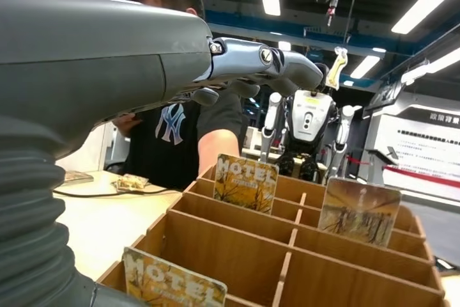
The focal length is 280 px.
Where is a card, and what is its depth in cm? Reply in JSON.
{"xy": [246, 176], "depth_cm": 24.8}
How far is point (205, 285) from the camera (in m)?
0.134
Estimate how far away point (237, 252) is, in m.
0.214
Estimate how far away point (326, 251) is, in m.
0.221
